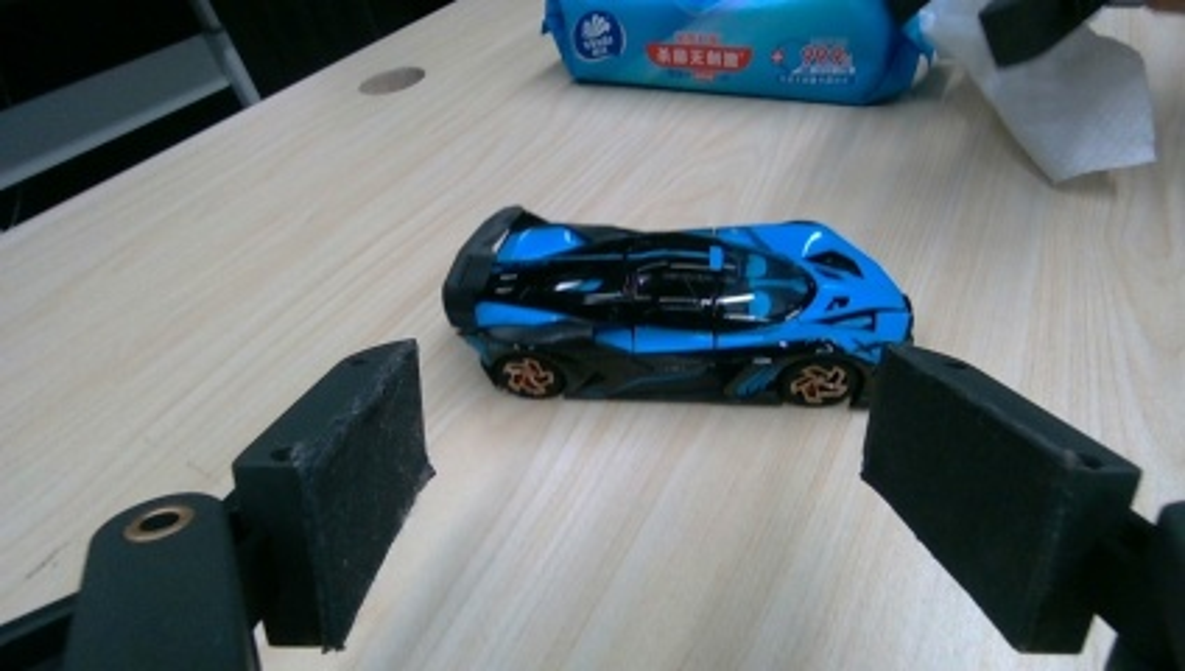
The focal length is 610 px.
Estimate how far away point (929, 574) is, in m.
0.149
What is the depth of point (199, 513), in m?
0.063
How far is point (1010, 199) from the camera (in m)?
0.250
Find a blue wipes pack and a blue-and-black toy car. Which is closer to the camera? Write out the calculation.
Blue wipes pack: at (800, 48), depth ≈ 31.5 cm
Blue-and-black toy car: at (733, 314), depth ≈ 18.7 cm
Comparison: 18.7 < 31.5
Closer: blue-and-black toy car
